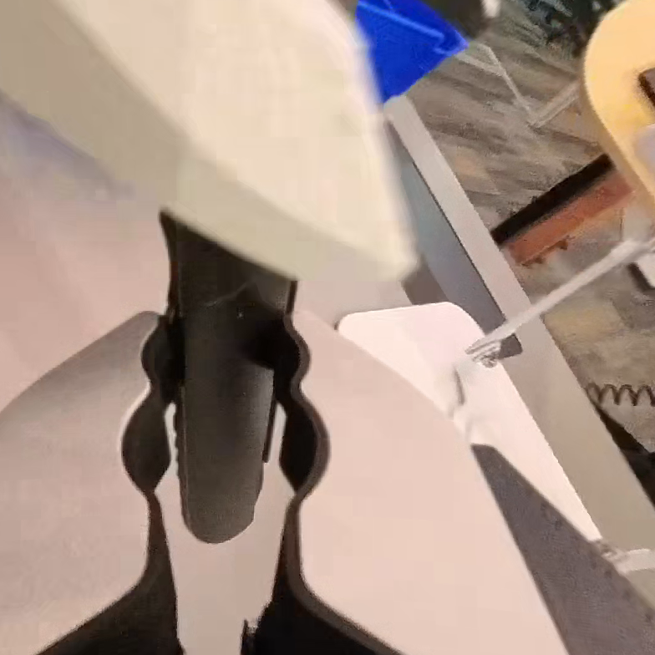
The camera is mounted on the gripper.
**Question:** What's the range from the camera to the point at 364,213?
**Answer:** Relative to the camera, the point at 364,213 sits at a depth of 5.9 cm.

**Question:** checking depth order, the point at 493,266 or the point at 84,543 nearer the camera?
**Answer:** Of the point at 493,266 and the point at 84,543, the camera is closer to the point at 84,543.

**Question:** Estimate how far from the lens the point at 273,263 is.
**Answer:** Looking through the camera, the point at 273,263 is about 6.1 cm away.

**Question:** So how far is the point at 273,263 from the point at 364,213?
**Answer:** The 3D distance between the point at 273,263 and the point at 364,213 comes to 0.9 cm.

